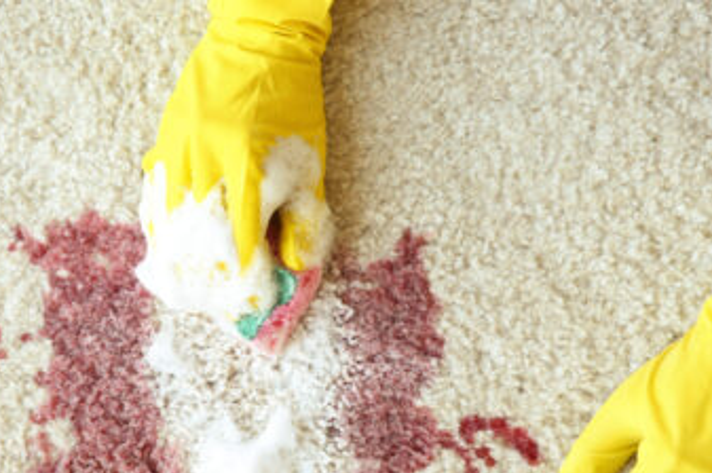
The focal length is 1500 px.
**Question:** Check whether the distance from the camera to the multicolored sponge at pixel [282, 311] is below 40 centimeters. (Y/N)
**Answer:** N

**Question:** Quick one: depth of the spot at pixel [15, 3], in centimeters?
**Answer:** 92.7 centimeters

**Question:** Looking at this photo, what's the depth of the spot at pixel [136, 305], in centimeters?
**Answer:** 89.9 centimeters

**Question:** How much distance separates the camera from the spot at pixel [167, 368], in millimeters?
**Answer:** 894 millimeters

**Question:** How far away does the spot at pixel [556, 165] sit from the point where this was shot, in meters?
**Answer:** 0.889 meters

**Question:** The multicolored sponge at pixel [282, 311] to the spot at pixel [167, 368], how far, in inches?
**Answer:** 3.1 inches

